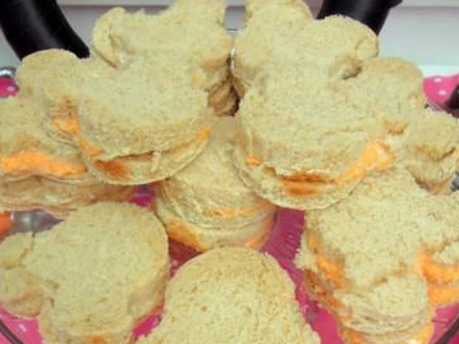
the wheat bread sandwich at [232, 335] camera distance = 21.7 inches
